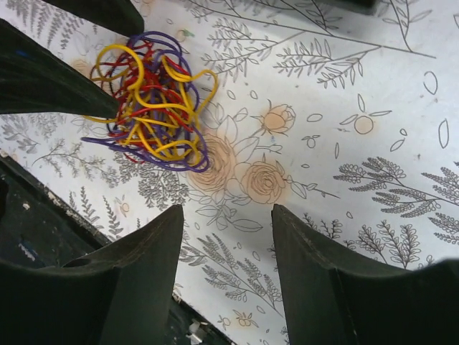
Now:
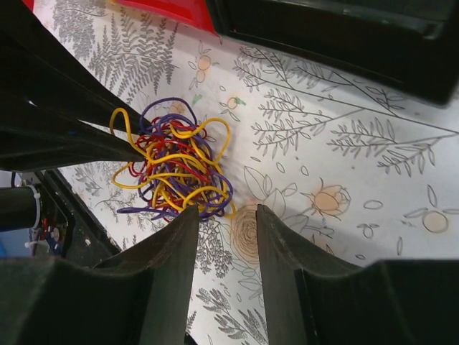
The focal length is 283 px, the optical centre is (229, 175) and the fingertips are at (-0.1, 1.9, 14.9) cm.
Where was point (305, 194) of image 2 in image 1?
[255, 117]
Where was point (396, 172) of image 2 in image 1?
[333, 85]
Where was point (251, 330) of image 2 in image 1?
[210, 253]
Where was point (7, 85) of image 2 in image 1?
out of view
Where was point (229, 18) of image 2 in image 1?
out of view
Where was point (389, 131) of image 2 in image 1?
[326, 50]
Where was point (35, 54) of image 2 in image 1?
out of view
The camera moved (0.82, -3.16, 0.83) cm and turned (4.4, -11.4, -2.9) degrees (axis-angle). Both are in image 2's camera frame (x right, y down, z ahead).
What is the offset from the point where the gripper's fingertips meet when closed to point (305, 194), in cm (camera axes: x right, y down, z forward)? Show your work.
Same point in image 1: (255, 117)
Lens distortion: small
Without the rotation = (255, 117) rotated by (-4.4, 11.4, 2.9) degrees = (315, 140)
Shift in y = 140 - 194 = -54 px
Pixels from centre = 140 - 175 = -35 px
Depth = (focal length × move down - pixels from centre × move ahead) / shift = (283 × (-3.16) - (-35) × 0.83) / (-54) = (-894.28 - (-29.05)) / (-54) = -865.23 / (-54) = 16.0 cm
Right of the camera = (x - centre x) × depth / focal length = (305 - 229) × 16.0 / 283 = 4.3 cm
Down from the camera = (y - centre y) × depth / focal length = (194 - 175) × 16.0 / 283 = 1.1 cm
From the fingertips = (right, down, depth) - fingertips = (4.3, 1.1, 16.0) - (-0.1, 1.9, 14.9) = (4.4, -0.8, 1.1) cm
Between the fingers? maybe
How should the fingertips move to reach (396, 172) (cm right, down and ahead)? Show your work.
Same point in image 1: (333, 85)
Lens distortion: small
Without the rotation = (333, 85) rotated by (-4.4, 11.4, 2.9) degrees = (404, 108)
Shift in y = 108 - 172 = -64 px
Pixels from centre = 108 - 175 = -67 px
Depth = (focal length × move down - pixels from centre × move ahead) / shift = (283 × (-3.16) - (-67) × 0.83) / (-64) = (-894.28 - (-55.61)) / (-64) = -838.67 / (-64) = 13.1 cm
Right of the camera = (x - centre x) × depth / focal length = (396 - 229) × 13.1 / 283 = 7.7 cm
Down from the camera = (y - centre y) × depth / focal length = (172 - 175) × 13.1 / 283 = -0.1 cm
From the fingertips = (right, down, depth) - fingertips = (7.7, -0.1, 13.1) - (-0.1, 1.9, 14.9) = (7.8, -2.0, -1.8) cm
Between the fingers? no
